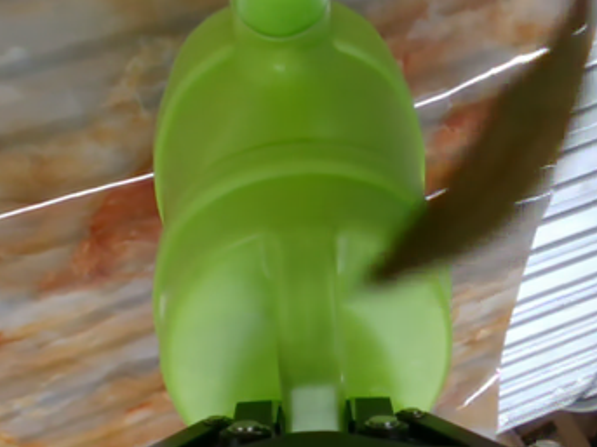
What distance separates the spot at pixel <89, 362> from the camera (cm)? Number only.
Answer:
55.8
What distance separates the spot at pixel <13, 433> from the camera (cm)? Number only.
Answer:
59.1
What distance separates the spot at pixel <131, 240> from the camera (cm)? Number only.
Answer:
47.9
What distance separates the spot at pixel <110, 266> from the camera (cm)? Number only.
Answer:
49.0
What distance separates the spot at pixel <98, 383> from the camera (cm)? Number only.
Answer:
58.1
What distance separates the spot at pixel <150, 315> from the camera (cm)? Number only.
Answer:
54.0
